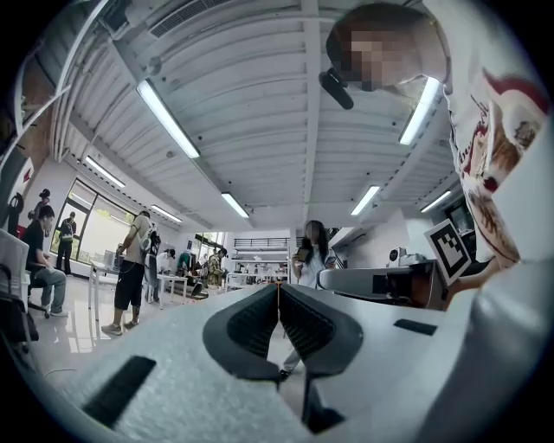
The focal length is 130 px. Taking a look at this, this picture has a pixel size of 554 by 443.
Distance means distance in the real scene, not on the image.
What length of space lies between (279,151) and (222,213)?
299.1cm

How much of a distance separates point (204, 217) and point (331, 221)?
4679mm

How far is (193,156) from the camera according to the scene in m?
1.596

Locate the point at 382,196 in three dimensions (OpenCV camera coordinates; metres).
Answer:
(2.934, -0.661, 3.014)

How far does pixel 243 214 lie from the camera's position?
346.4 centimetres

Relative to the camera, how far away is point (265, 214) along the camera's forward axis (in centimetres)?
424.9

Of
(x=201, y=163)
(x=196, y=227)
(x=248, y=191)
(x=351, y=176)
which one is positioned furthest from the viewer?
(x=196, y=227)

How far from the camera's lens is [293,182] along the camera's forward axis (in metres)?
2.822

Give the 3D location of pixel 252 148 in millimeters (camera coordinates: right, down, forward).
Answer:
(-391, -1197, 1985)

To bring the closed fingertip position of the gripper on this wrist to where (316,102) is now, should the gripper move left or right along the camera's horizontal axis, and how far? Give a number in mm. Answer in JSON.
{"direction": "right", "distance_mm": 453}

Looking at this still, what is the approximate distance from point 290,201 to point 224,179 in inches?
69.63

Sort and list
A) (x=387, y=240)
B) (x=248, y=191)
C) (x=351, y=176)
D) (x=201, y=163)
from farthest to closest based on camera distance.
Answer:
(x=387, y=240), (x=248, y=191), (x=351, y=176), (x=201, y=163)

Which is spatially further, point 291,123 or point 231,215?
point 231,215

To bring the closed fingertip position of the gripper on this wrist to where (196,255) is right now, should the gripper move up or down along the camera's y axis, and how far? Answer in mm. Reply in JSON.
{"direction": "down", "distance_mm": 1616}

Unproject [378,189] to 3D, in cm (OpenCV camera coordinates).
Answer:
(200.1, -61.8, 213.6)

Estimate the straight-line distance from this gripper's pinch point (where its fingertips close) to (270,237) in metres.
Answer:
5.032

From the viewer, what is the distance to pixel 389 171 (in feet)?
7.329

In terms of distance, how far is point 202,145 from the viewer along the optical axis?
1.847 meters

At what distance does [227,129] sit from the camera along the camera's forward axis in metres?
1.637

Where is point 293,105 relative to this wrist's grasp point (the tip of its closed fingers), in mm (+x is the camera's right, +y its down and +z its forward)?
(209, -1524, 1241)

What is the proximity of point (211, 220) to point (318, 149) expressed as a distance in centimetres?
438.7

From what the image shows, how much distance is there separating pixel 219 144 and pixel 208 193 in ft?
5.228

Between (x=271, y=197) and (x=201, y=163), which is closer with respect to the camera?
(x=201, y=163)

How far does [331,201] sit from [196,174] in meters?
3.330

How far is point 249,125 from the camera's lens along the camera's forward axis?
1615mm

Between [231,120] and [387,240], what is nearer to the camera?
[231,120]

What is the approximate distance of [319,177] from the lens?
8.600ft
